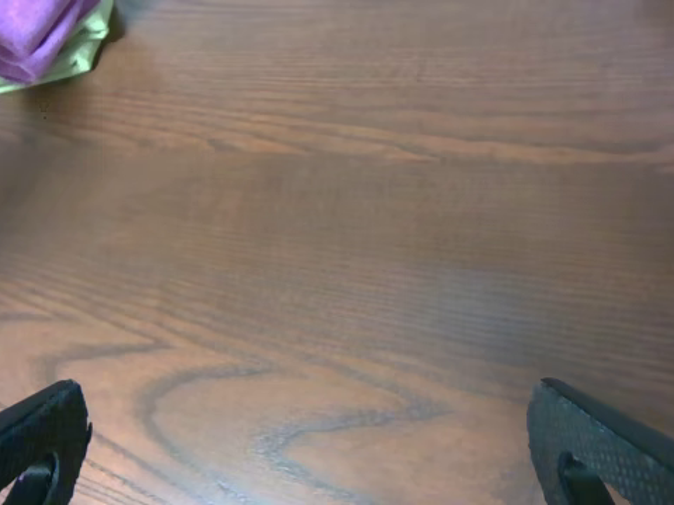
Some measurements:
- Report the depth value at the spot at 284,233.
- 348mm
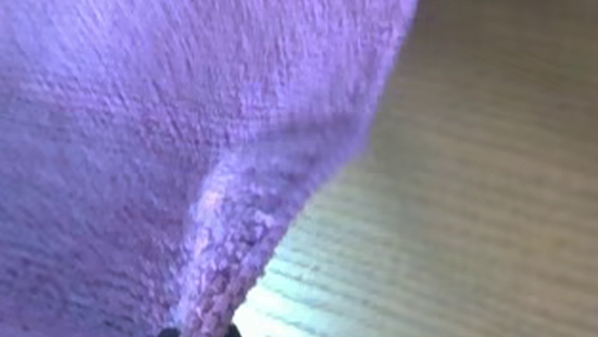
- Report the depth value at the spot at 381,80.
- 189mm
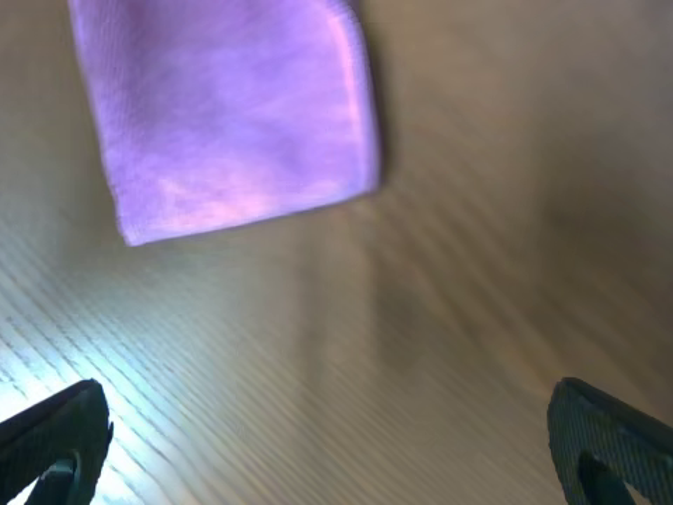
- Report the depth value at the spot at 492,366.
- 265mm
